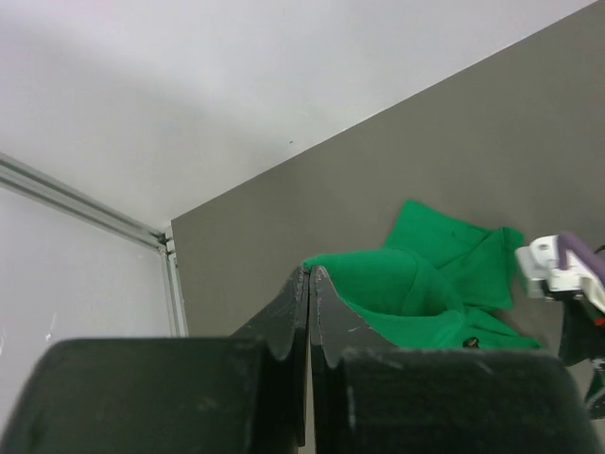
pixel (127, 28) observed depth = 408 mm
farthest of pixel (43, 234) and pixel (207, 200) = pixel (207, 200)
camera range to pixel (403, 64) = 573 mm
pixel (207, 200) distance from pixel (415, 32) = 458 mm
distance from camera to pixel (415, 32) = 528 mm
pixel (588, 158) distance from viewpoint = 500 mm
